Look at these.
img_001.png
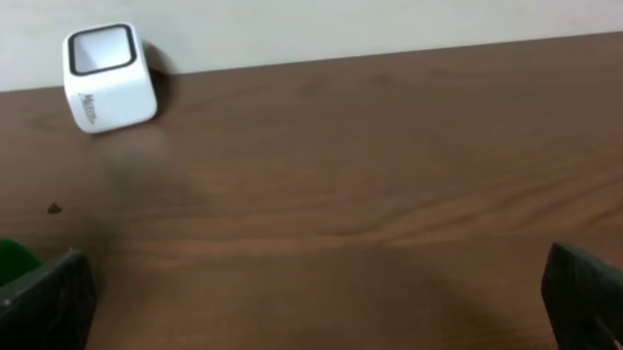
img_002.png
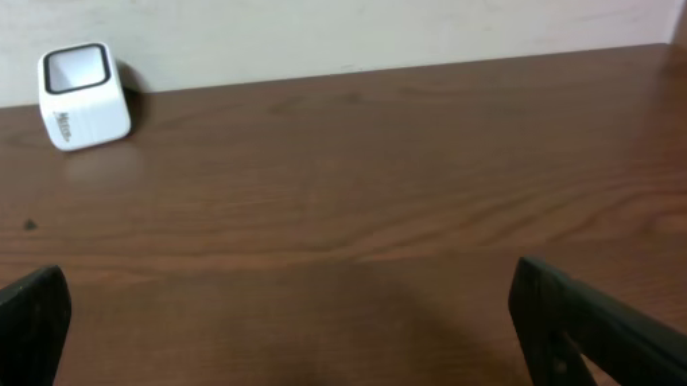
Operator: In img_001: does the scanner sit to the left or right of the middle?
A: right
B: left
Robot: B: left
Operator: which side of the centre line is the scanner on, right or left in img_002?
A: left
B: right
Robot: A: left
